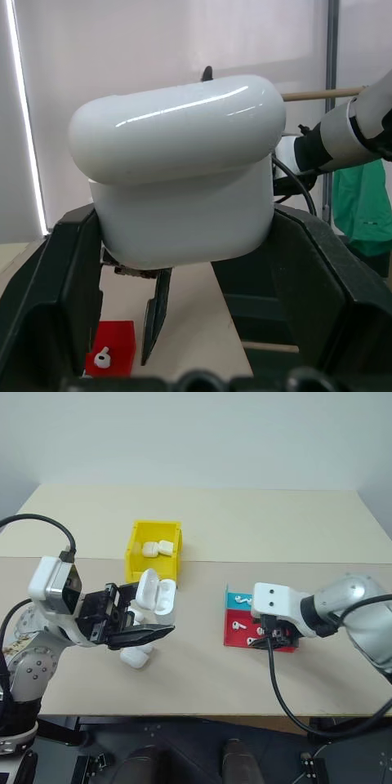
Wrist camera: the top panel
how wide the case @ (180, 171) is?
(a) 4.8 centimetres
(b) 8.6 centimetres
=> (a) 4.8 centimetres
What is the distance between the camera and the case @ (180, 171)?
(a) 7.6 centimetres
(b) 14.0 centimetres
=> (a) 7.6 centimetres
